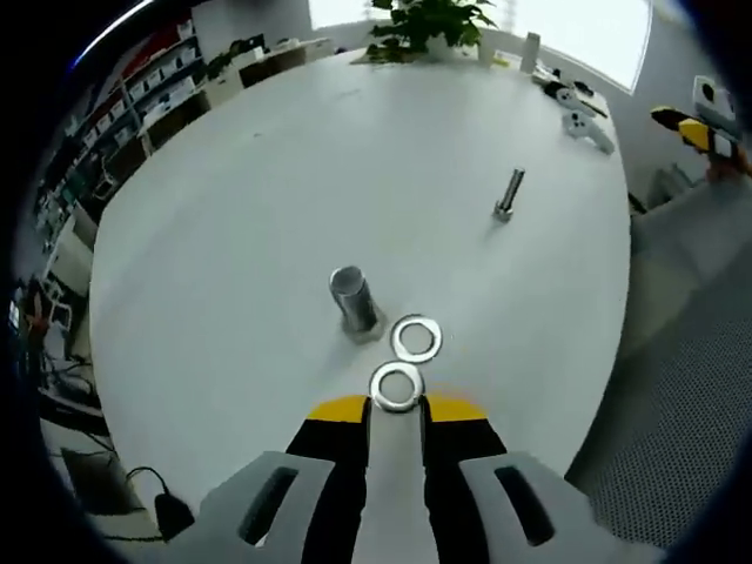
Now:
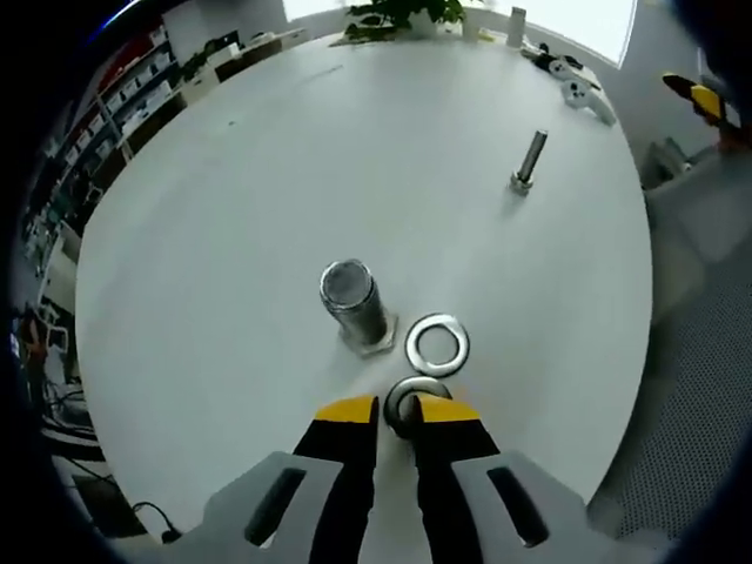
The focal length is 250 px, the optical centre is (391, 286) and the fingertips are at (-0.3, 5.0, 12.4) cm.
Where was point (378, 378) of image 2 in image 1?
[367, 361]
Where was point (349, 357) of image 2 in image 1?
[346, 343]
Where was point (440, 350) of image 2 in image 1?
[418, 343]
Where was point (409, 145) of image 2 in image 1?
[413, 171]
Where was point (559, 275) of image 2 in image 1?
[531, 292]
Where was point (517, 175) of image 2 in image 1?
[500, 204]
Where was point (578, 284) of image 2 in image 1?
[549, 301]
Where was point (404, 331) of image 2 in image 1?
[390, 325]
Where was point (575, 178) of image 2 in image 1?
[560, 206]
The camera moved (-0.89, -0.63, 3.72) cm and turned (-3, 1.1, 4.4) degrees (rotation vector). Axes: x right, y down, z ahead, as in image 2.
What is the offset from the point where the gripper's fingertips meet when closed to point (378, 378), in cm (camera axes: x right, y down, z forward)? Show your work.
Match in image 1: (367, 361)
Lens distortion: small
Corrected for the turn = (367, 361) rotated by (3, -1.1, -4.4) degrees = (368, 349)
Shift in y = 349 - 378 = -29 px
Pixels from centre = 349 - 286 = 63 px
Depth = (focal length · move down - pixels from centre · move ahead) / shift = (250 · (-0.63) - 63 · 3.72) / (-29) = (-157.5 - 234.36) / (-29) = -391.86 / (-29) = 13.5 cm
Right of the camera ≈ -0.7 cm
Down from the camera ≈ 5.3 cm
Offset = (right, down, depth) - fingertips = (-0.7, 5.3, 13.5) - (-0.3, 5.0, 12.4) = (-0.4, 0.3, 1.1) cm
Would the fingertips close on that exact spot? maybe
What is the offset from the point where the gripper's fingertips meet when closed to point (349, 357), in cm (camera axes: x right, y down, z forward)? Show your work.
Match in image 1: (346, 343)
Lens distortion: small
Corrected for the turn = (346, 343) rotated by (3, -1.1, -4.4) degrees = (346, 333)
Shift in y = 333 - 357 = -24 px
Pixels from centre = 333 - 286 = 47 px
Depth = (focal length · move down - pixels from centre · move ahead) / shift = (250 · (-0.63) - 47 · 3.72) / (-24) = (-157.5 - 174.84) / (-24) = -332.34 / (-24) = 13.8 cm
Right of the camera ≈ -2.4 cm
Down from the camera ≈ 4.1 cm
Offset = (right, down, depth) - fingertips = (-2.4, 4.1, 13.8) - (-0.3, 5.0, 12.4) = (-2.1, -0.9, 1.4) cm
Would the fingertips close on that exact spot? maybe
